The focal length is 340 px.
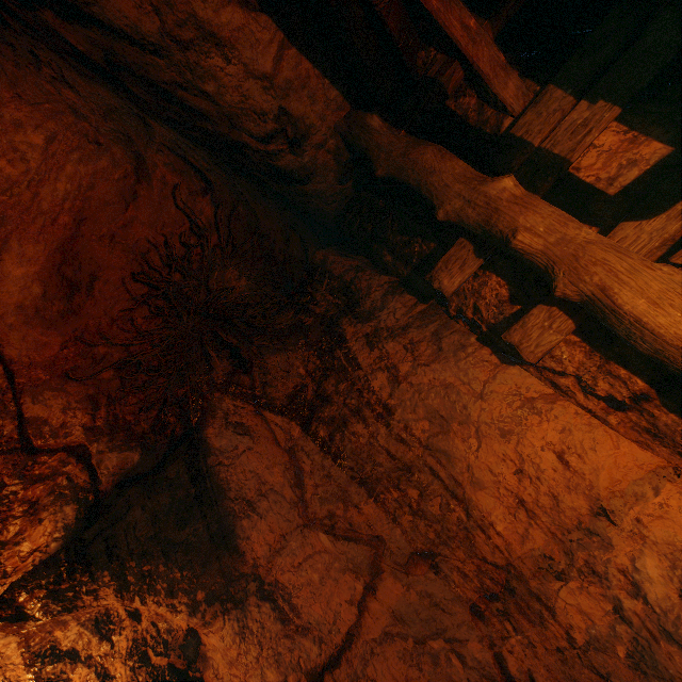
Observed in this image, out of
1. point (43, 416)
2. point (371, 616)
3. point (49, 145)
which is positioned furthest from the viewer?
point (371, 616)

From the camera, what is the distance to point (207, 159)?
2816mm

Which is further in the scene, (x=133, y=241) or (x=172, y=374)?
(x=172, y=374)

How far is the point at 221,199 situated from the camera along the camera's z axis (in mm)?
2754

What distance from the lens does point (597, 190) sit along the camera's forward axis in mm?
2158

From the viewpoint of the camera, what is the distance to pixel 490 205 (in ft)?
6.54

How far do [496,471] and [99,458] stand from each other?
3.08 meters

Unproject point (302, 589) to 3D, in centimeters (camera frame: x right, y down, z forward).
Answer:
(-36, 228, 312)

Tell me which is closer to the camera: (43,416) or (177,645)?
(43,416)

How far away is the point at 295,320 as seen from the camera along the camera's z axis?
3441mm

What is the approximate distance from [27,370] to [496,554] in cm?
335

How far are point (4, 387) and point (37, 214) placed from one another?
3.65ft

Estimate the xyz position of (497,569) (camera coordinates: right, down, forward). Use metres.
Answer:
(1.06, 1.55, 2.31)

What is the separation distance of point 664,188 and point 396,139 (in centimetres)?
163

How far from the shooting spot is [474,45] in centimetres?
223

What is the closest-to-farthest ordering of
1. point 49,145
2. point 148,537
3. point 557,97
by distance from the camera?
point 49,145 → point 557,97 → point 148,537

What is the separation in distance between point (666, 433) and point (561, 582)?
108 cm

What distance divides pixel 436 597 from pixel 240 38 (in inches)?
160

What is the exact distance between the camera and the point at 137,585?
3014mm

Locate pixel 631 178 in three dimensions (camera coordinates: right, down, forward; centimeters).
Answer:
(179, -100, 210)

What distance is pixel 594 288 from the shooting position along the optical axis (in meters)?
1.66

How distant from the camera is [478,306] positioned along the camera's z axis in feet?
8.34

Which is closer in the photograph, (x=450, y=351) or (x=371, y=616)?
(x=450, y=351)
